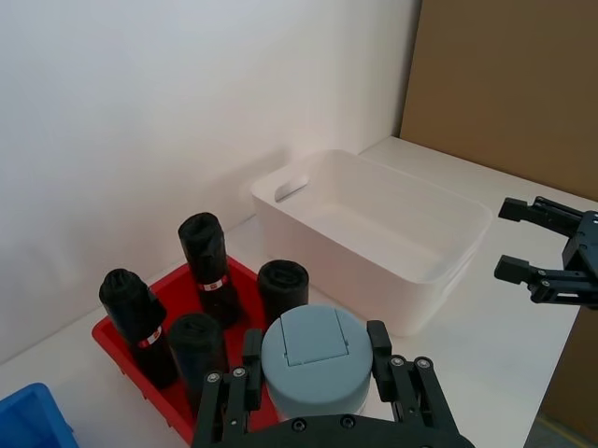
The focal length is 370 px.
How far does the surface at <123, 93> sit from the surface at <165, 415>?
Answer: approx. 343 mm
What depth would a depth sensor at the camera report for the surface at <54, 91>?
Answer: approx. 368 mm
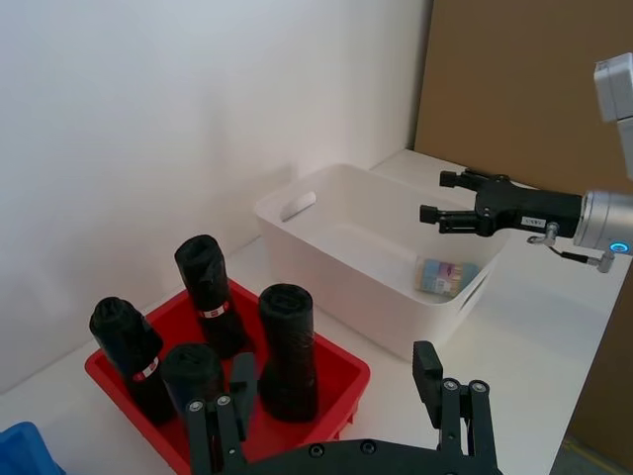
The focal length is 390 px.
How far does the surface at <359, 143> sit from the surface at <122, 179>?
Answer: approx. 483 mm
What depth would a depth sensor at the camera report for the surface at <105, 346>?
Answer: approx. 323 mm
